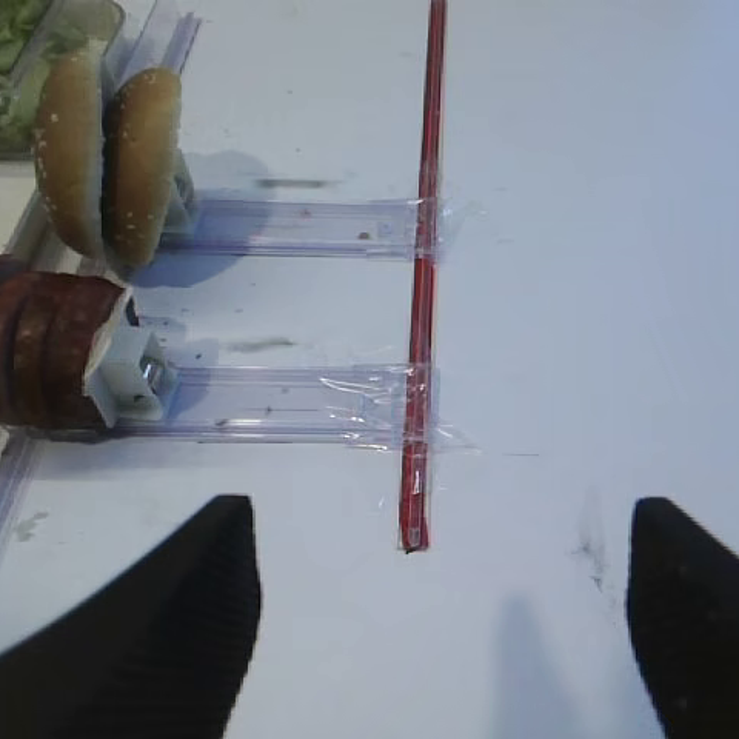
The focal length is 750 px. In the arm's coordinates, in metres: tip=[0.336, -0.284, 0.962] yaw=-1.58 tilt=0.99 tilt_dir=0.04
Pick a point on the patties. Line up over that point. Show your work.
Patties: pixel (34, 347)
Going straight down, the gripper lands at: (476, 727)
Gap right in the image ≈ -0.160 m
Gap up in the image ≈ 0.120 m
Image right, in the arm's axes = (cos(yaw), sin(yaw)) = (cos(-1.58), sin(-1.58)) = (-0.009, -1.000)
Image up, in the arm's axes = (-sin(yaw), cos(yaw)) = (1.000, -0.009)
Move = gap right × image right + gap up × image up = -0.160 × (-0.009, -1.000) + 0.120 × (1.000, -0.009) = (0.121, 0.159) m
Target = tip + move = (0.336, -0.284) + (0.121, 0.159) = (0.457, -0.125) m
Distance to move = √(0.121² + 0.159²) = 0.200 m
Lined up before the move (within 0.02 m)? 0.200 ≥ 0.02, so no
